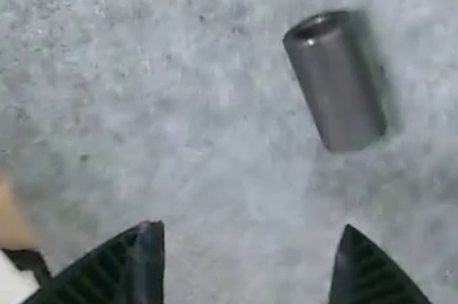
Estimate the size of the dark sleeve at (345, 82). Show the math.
Actual size ≈ 3.8 cm
Endpoints: (318, 13), (370, 144)
Size in pixels = √((370 − 318)² + (144 − 13)²) = 141 px
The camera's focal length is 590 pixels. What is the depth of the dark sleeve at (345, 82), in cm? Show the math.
Depth = focal length × actual size ÷ size in pixels = 590 × 3.8 ÷ 141 = 15.9 cm
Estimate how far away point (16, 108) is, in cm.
19.4
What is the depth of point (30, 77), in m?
0.187
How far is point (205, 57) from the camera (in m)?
0.173
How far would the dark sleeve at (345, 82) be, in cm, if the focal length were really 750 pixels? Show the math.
Depth = focal length × actual size ÷ size in pixels = 750 × 3.8 ÷ 141 = 20.2 cm
